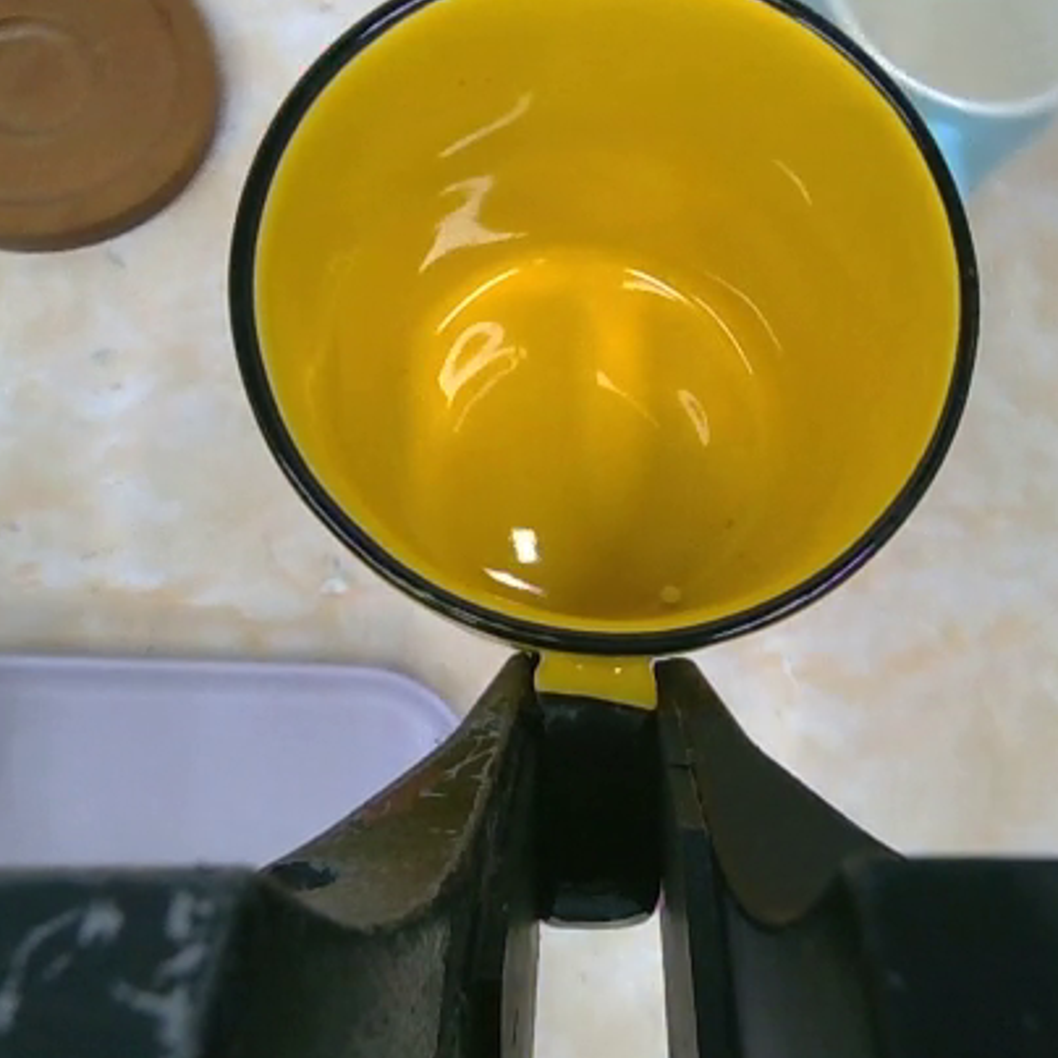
the yellow mug width:
92 mm.
